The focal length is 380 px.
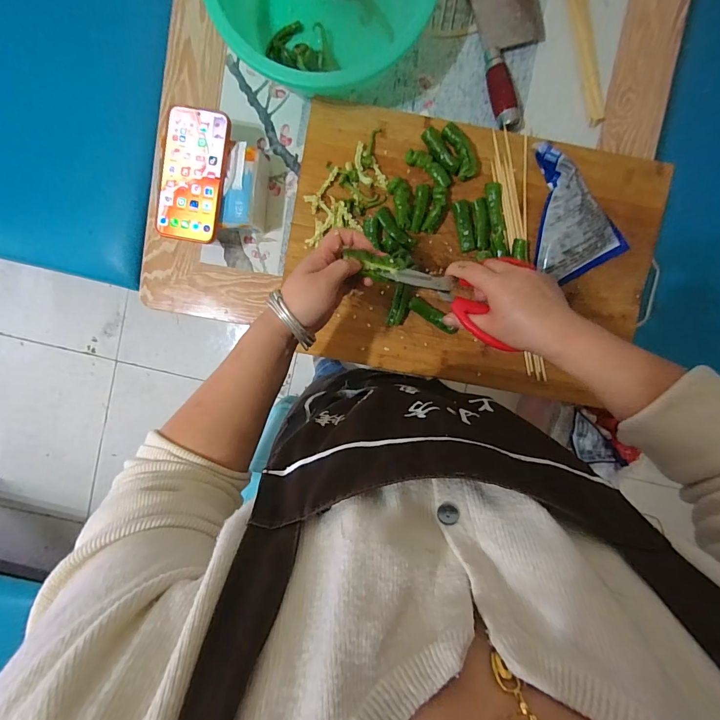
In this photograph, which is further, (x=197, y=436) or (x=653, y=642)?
(x=197, y=436)

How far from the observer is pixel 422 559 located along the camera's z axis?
0.181 metres

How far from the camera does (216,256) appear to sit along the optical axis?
550 millimetres

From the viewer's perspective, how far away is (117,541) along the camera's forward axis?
0.770ft

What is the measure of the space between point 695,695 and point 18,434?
1782 mm

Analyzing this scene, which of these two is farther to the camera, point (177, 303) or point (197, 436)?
point (177, 303)

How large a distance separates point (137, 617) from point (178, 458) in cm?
16.0

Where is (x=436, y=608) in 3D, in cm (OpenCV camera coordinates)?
(3.5, 11.3, 17.2)

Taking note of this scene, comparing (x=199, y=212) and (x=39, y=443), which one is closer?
(x=199, y=212)

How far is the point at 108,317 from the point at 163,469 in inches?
47.87

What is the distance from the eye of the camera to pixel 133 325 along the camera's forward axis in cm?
128.7

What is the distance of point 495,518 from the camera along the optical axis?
0.650 ft

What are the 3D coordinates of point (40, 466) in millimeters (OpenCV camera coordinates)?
(-1125, 376, 1333)

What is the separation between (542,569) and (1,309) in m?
1.679

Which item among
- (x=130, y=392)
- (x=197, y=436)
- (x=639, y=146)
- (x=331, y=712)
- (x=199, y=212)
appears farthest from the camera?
(x=130, y=392)

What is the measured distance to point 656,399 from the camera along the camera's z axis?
303mm

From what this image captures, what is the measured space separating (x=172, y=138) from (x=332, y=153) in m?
0.202

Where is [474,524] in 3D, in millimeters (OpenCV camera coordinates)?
(61, 89, 203)

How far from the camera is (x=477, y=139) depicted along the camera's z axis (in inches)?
20.03

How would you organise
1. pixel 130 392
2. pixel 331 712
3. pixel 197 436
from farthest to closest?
pixel 130 392 > pixel 197 436 > pixel 331 712

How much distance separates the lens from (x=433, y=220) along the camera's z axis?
19.60 inches

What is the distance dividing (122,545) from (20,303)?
143.2cm

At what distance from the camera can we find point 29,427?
132.0 centimetres
